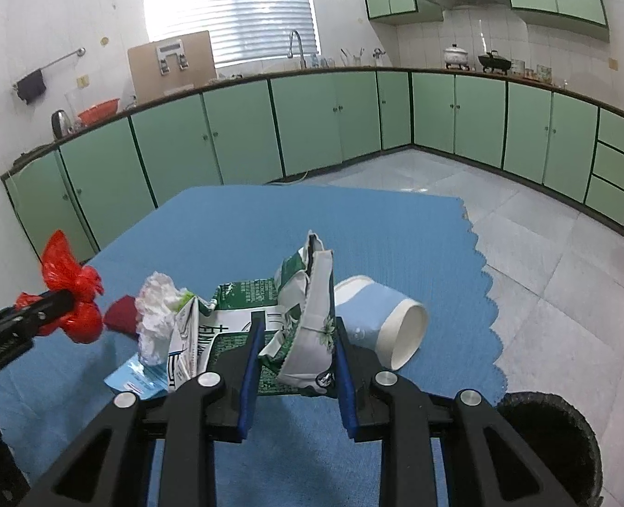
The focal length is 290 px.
How much farther than the paper cup at x=382, y=321 is the dark red scrap at x=123, y=314 from the camera?
Options: 73 millimetres | 127 millimetres | 24 millimetres | 42 millimetres
=> 73 millimetres
is the blue-and-white wrapper at x=137, y=376 more distant from the lens than point x=347, y=408
Options: Yes | No
=> Yes
Estimate the distance between the camera and point x=447, y=61.
Options: 1854 millimetres | 3323 millimetres
=> 1854 millimetres
